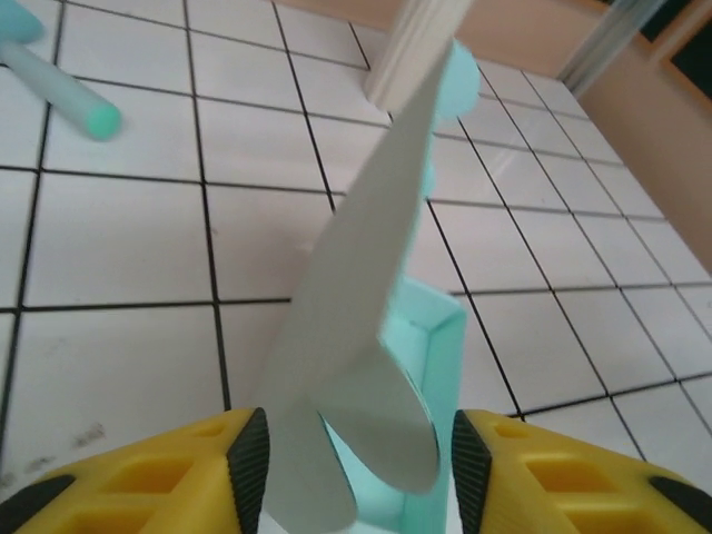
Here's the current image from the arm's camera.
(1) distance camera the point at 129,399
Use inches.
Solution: 8.8 in
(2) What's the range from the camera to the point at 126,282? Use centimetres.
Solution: 25.7 cm
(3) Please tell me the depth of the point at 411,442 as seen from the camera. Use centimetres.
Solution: 9.2 cm
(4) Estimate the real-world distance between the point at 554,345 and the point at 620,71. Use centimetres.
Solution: 57.9 cm
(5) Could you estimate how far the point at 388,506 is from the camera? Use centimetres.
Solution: 23.9 cm
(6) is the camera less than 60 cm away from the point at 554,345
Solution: Yes
